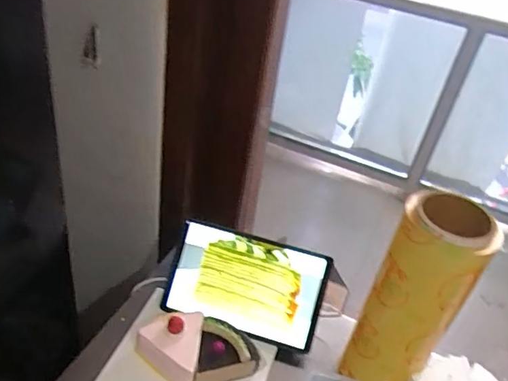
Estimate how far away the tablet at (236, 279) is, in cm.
76.6
